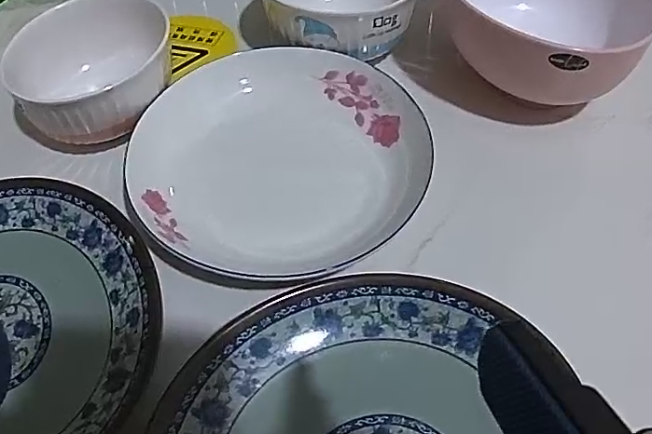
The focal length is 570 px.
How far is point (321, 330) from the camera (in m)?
0.25
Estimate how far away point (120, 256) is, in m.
0.29
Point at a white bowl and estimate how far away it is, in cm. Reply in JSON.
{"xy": [89, 66], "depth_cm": 40.3}
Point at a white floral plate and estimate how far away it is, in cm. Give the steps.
Position in the image: (275, 162)
Edge pixels: (125, 163), (432, 163)
Span in the image = 432 - 125 = 307 px
Real span: about 17.0 cm
Depth = focal length * real span / span in the image = 570 * 17.0 / 307 = 31.6 cm
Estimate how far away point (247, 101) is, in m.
0.37
